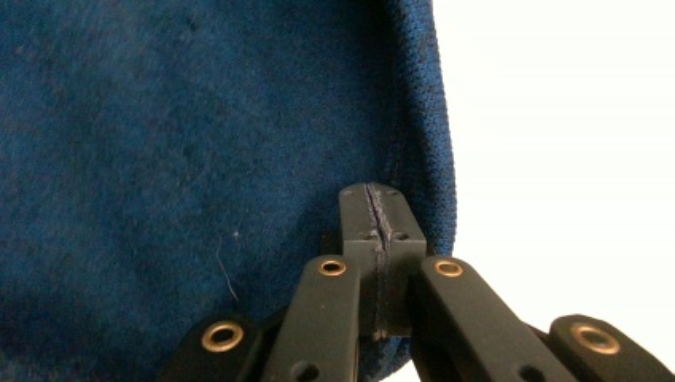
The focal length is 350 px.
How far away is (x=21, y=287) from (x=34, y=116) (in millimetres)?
52

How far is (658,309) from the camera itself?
0.465 ft

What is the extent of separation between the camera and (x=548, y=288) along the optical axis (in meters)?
0.134

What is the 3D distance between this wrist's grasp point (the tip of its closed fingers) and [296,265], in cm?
3.3

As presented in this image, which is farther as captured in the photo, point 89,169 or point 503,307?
point 89,169

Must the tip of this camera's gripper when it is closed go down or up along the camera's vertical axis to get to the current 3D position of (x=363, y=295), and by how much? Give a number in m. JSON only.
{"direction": "down", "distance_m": 0.017}

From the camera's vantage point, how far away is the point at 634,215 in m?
0.154

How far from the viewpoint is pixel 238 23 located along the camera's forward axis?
0.115 meters

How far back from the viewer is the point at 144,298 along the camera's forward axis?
11.6cm

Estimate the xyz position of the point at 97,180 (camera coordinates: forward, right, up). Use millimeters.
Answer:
(109, -76, 3)

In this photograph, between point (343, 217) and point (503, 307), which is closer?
point (503, 307)

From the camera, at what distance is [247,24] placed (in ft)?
0.380

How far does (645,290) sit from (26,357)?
0.752 feet

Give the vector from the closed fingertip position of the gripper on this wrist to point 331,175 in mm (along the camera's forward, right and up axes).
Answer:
(12, -12, 13)

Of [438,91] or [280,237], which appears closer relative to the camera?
[438,91]

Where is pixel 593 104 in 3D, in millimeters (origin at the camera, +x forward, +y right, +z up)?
(163, 121, 41)

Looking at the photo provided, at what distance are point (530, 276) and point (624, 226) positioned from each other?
2.13 inches

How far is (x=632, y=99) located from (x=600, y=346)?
16.9 cm

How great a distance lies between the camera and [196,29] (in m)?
0.111

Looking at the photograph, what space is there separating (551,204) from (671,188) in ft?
0.225

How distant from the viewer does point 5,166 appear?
0.101 meters

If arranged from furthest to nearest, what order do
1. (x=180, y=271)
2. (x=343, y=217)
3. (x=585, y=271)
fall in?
1. (x=585, y=271)
2. (x=180, y=271)
3. (x=343, y=217)

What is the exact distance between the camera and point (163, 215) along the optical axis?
114 mm

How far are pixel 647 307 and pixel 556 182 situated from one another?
0.064 m

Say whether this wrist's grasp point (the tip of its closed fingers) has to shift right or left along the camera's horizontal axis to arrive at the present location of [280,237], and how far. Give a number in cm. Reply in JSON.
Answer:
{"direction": "left", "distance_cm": 3.0}

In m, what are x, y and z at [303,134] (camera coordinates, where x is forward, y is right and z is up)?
(0.123, -0.012, 0.020)

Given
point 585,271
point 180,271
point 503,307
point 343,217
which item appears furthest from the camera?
point 585,271
